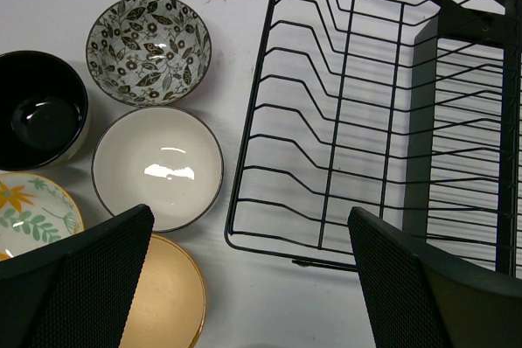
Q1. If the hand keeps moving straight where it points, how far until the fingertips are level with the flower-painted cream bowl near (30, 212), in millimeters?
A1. Estimated 96mm.

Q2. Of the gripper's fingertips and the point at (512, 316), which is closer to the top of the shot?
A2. The gripper's fingertips are nearer the top of the shot than the point at (512, 316).

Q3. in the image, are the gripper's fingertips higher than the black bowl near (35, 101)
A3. No.

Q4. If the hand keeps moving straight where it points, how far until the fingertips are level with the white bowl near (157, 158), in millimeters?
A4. Estimated 148mm.

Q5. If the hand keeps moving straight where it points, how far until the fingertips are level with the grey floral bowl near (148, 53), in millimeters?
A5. Estimated 254mm.

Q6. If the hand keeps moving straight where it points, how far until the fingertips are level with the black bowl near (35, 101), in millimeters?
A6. Estimated 191mm.

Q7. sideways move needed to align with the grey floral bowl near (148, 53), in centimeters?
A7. It comes to 12.3cm to the left.

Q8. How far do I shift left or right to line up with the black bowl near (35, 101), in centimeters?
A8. Should be 22.9cm to the left.

